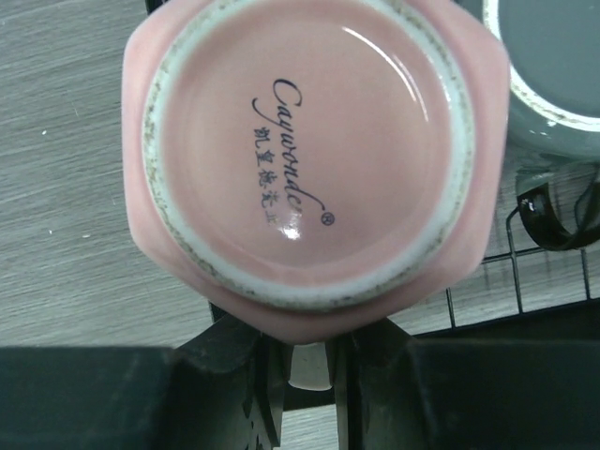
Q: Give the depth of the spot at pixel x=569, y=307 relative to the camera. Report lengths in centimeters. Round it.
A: 22 centimeters
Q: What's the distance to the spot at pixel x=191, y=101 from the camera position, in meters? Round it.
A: 0.07 meters
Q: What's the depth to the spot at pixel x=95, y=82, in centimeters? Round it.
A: 24 centimeters
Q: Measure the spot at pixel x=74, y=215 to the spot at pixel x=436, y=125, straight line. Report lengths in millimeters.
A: 232 millimeters
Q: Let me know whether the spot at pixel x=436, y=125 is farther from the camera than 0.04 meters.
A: yes
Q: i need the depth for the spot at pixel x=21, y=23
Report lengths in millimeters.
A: 237 millimeters
